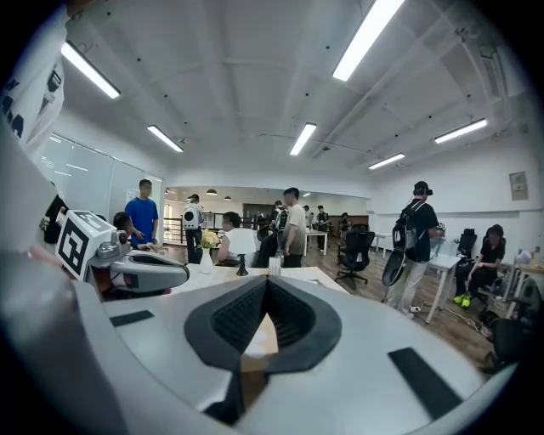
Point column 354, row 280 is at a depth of 2.1 m.
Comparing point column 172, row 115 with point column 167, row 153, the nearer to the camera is point column 172, row 115.
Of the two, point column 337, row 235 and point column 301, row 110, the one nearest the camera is point column 301, row 110.
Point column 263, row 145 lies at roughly 4.0 m from the camera.
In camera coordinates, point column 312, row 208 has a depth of 5.1 m.
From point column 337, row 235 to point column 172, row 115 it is 7.0 m.
